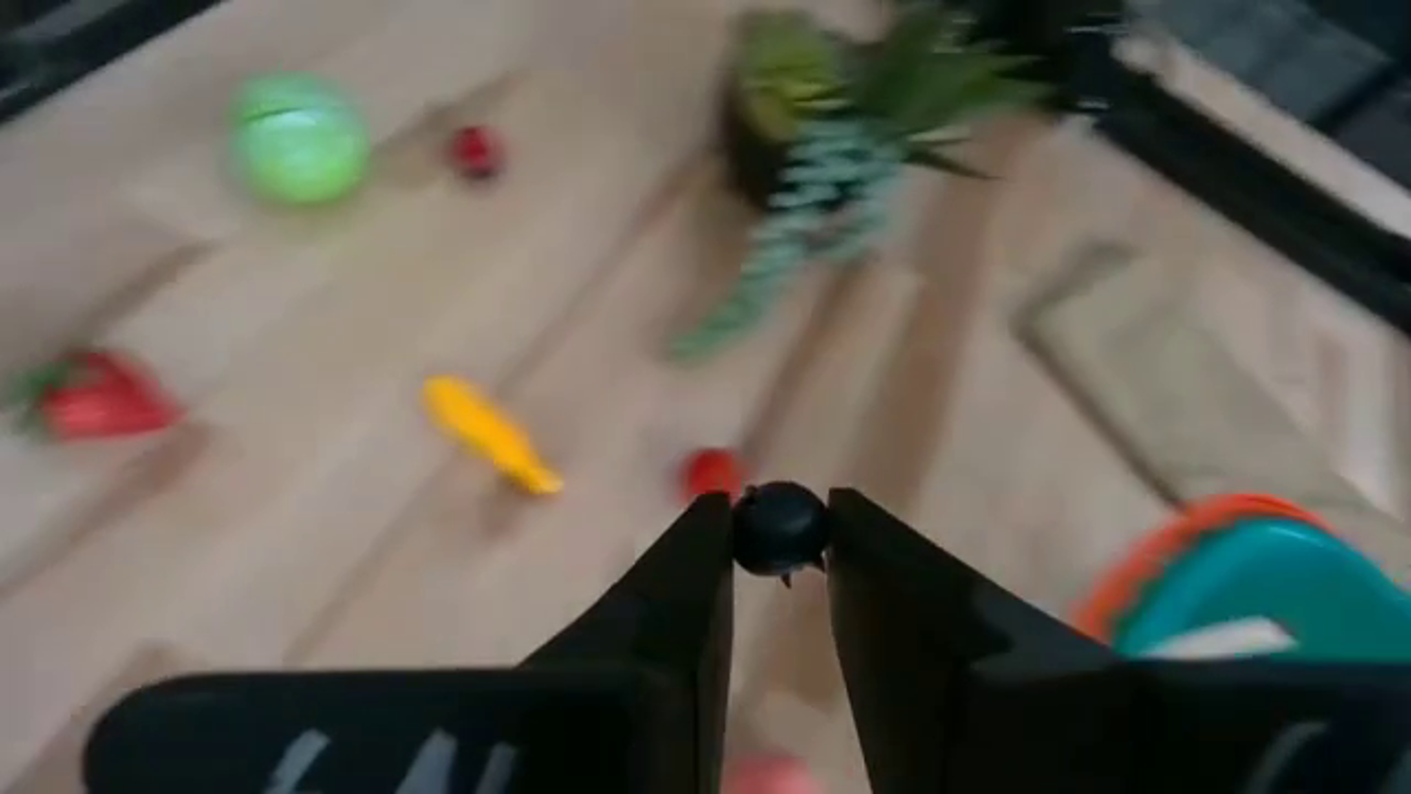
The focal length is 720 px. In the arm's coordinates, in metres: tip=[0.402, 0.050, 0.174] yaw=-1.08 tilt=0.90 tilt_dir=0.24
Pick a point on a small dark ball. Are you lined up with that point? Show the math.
Small dark ball: at (781, 514)
Going straight down, the gripper lands at: (789, 519)
Gap right in the picture ≈ -0.005 m
Gap up in the picture ≈ -0.002 m
Picture right, in the arm's axes = (cos(yaw), sin(yaw)) = (cos(-1.08), sin(-1.08)) = (0.471, -0.882)
Picture up, in the arm's axes = (-sin(yaw), cos(yaw)) = (0.882, 0.471)
Move = gap right × picture right + gap up × picture up = -0.005 × (0.471, -0.882) + (-0.002) × (0.882, 0.471) = (-0.004, 0.003) m
Target = tip + move = (0.402, 0.050) + (-0.004, 0.003) = (0.398, 0.053) m
Length of the move = √((-0.004)² + 0.003²) = 0.005 m
Lined up (within 0.02 m)? 0.005 < 0.02, so yes
